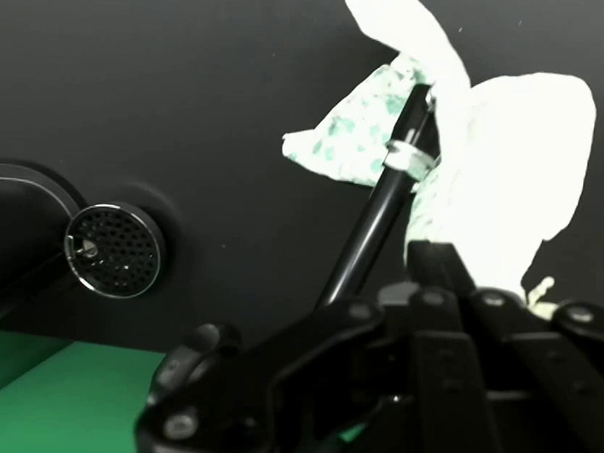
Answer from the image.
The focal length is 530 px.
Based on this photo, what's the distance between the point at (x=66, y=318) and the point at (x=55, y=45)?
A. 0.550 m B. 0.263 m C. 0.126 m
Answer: B
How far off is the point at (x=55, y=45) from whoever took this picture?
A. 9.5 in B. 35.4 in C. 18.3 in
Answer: C
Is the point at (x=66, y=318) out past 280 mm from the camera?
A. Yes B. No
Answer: A
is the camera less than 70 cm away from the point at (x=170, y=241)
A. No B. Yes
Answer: B
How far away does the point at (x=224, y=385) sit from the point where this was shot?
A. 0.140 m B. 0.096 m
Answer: B
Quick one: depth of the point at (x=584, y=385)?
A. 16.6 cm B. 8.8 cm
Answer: B
